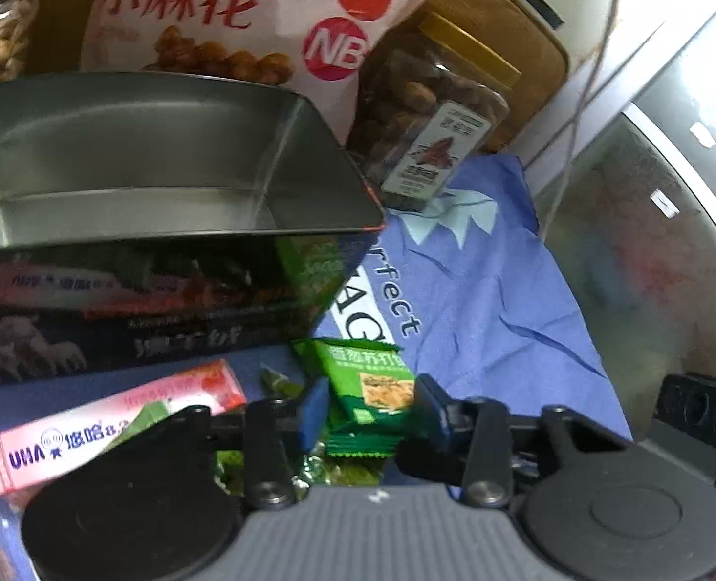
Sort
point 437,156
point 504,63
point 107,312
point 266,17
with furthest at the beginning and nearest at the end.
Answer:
point 437,156 → point 504,63 → point 266,17 → point 107,312

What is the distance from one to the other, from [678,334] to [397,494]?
1.634 ft

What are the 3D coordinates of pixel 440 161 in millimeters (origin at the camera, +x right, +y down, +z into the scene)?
(69, -110, 290)

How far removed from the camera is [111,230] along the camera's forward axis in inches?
6.65

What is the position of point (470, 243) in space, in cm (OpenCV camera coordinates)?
(10.4, -4.4, 32.4)

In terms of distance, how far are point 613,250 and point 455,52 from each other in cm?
36.1

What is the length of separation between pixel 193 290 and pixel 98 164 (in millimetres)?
130

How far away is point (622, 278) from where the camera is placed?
0.402m

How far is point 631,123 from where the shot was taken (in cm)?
35.0

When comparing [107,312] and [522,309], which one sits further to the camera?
[522,309]

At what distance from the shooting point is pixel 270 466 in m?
0.069

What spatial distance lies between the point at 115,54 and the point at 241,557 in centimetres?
23.9

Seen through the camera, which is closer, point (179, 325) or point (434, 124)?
point (179, 325)

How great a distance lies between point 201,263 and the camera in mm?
109

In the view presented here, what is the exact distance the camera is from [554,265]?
0.400 metres

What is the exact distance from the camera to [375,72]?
26.2 centimetres

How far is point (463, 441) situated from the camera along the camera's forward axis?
93 mm
